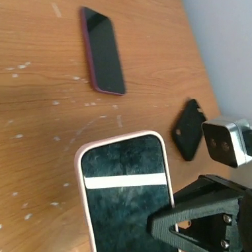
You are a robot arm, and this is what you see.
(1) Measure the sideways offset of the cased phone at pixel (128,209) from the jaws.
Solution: 0.4 in right.
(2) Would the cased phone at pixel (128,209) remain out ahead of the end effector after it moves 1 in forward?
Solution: Yes.
